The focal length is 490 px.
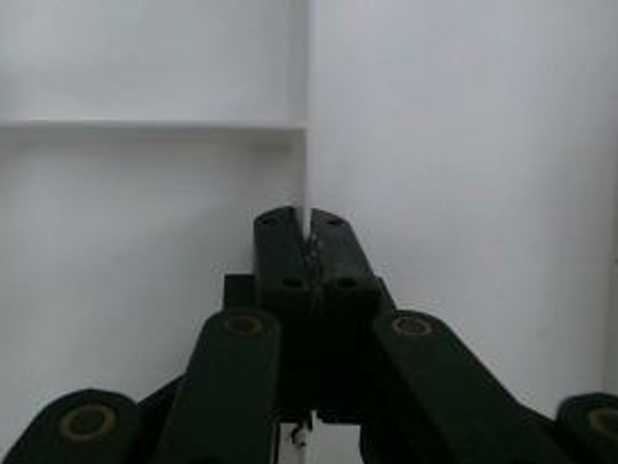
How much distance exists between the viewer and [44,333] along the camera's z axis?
163 mm

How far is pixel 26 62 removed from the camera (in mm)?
153

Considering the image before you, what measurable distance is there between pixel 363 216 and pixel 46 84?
0.117 m

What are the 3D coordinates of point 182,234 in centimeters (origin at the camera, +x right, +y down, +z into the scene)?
(-4.4, 0.1, 16.6)

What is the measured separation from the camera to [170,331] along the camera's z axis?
0.554 feet

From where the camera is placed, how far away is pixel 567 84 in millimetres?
181

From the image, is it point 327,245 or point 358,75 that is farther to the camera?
point 358,75

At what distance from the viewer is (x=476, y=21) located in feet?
0.571

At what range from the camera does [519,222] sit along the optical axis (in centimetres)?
18.4

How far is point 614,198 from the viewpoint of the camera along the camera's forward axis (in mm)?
188

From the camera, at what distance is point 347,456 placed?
17.7cm

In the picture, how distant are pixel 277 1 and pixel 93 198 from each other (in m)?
0.091

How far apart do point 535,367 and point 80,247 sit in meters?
0.170

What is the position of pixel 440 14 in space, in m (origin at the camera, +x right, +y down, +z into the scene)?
(0.044, -0.074, 0.172)

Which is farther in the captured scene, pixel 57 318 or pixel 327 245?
pixel 57 318

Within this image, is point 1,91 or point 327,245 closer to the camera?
point 327,245

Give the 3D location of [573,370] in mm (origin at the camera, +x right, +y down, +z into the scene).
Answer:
(97, 51, 193)

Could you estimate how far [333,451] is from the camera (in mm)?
176

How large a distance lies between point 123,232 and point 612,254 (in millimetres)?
175

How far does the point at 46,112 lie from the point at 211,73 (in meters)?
0.057
